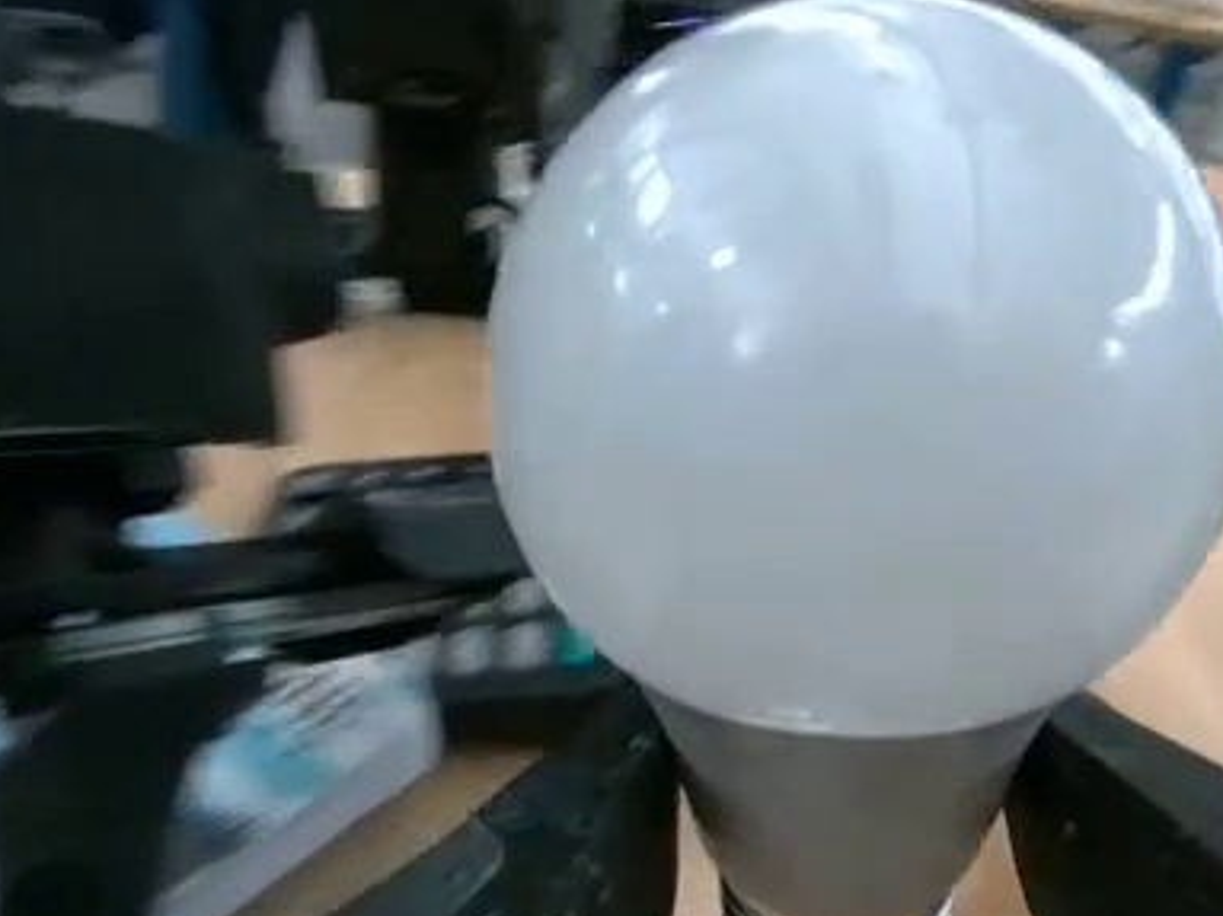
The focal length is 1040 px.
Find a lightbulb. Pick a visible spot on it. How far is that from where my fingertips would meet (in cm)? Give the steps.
Where the fingertips would meet: at (842, 743), depth ~ 10.9 cm
Lightbulb: at (866, 397), depth ~ 6.1 cm
Ahead = object depth - fingertip depth = 6.1 - 10.9 = -4.8 cm
Right of the fingertips ~ -0.3 cm
Down from the fingertips ~ -2.8 cm
Total distance = sqrt(ahead**2 + right**2 + down**2) = sqrt((-4.8)**2 + (-0.3)**2 + (-2.8)**2) = 5.6 cm
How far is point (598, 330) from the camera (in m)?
0.06
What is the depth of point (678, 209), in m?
0.06
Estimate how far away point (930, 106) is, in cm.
6.2
